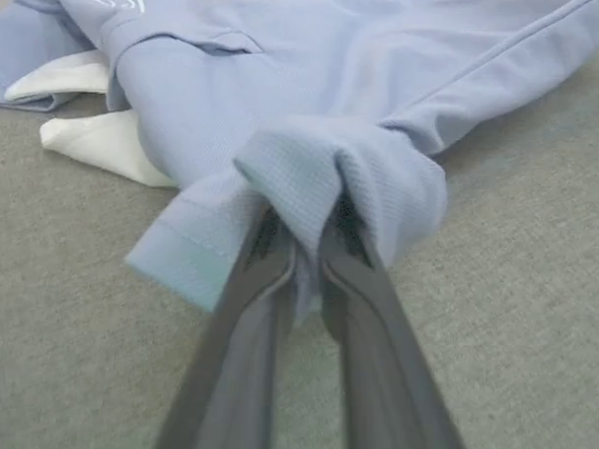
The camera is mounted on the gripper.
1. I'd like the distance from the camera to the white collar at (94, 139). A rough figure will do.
Approx. 0.20 m
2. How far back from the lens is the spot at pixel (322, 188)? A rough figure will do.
Approx. 0.09 m
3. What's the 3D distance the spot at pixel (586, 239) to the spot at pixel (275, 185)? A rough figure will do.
Approx. 0.17 m
